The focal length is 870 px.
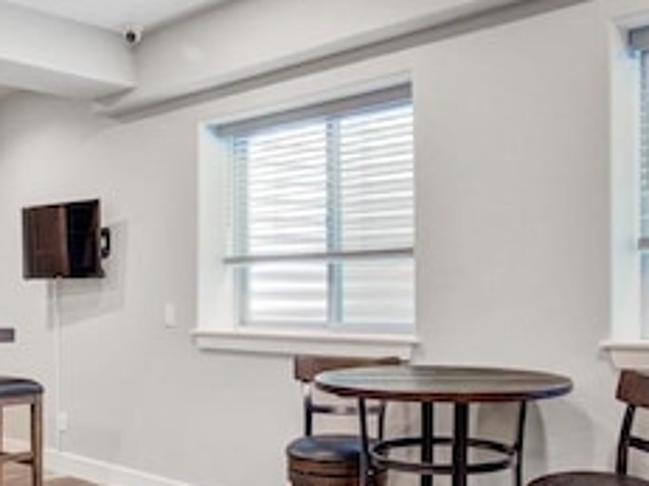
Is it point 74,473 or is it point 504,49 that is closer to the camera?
point 504,49

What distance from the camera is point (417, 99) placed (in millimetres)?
3759

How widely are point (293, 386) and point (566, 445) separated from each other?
143cm

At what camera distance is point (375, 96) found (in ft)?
13.5

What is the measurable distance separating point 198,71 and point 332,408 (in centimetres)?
193

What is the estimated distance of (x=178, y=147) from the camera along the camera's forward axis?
4.87 metres

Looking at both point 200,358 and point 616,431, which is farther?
point 200,358

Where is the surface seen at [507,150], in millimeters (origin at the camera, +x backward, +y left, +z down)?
(-3441, -698, -350)

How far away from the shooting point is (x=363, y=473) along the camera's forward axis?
307cm

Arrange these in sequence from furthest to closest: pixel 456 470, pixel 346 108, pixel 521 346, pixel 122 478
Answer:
pixel 122 478
pixel 346 108
pixel 521 346
pixel 456 470

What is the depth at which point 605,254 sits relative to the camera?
313 cm

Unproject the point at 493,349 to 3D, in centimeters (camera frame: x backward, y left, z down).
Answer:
(-344, -66, 43)

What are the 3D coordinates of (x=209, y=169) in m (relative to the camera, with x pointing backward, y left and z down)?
(-4.75, 0.64, -0.39)

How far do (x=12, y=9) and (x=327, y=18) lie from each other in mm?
1724

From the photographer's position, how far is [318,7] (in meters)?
4.01

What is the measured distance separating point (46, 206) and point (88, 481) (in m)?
1.79

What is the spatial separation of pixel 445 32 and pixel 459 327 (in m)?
1.21

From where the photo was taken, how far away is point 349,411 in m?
3.85

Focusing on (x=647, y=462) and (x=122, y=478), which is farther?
(x=122, y=478)

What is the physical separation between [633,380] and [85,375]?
3.60m

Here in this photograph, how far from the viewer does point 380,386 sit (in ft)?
8.98

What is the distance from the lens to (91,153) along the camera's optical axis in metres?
5.46

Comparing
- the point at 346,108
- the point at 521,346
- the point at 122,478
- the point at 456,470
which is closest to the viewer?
the point at 456,470
